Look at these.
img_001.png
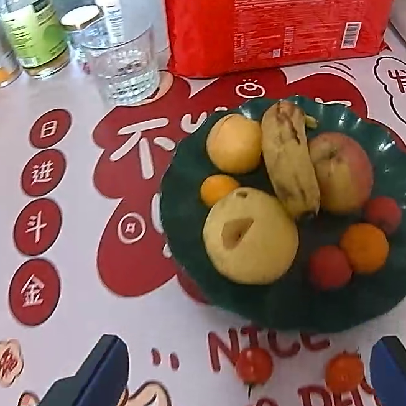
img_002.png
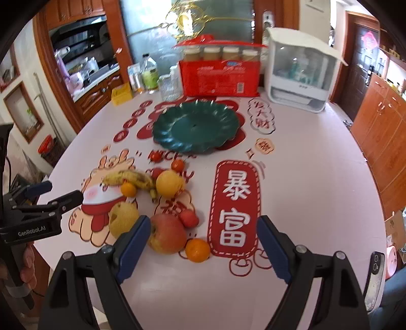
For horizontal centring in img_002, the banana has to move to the right.
